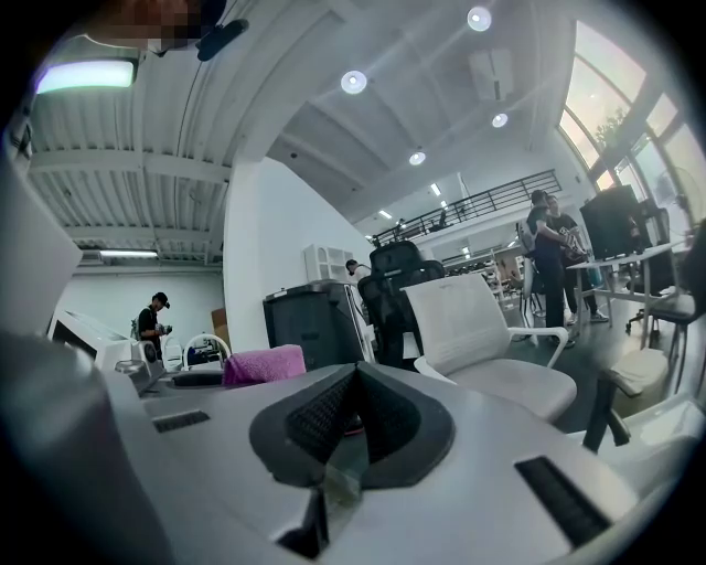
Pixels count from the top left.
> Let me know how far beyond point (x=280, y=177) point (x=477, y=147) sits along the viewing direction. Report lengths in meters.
About 1.12 m
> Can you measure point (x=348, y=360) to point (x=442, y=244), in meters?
About 5.35 m
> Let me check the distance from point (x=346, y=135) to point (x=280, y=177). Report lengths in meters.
About 3.07 m
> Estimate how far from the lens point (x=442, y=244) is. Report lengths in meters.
About 5.11 m
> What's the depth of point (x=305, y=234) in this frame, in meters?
About 2.70 m
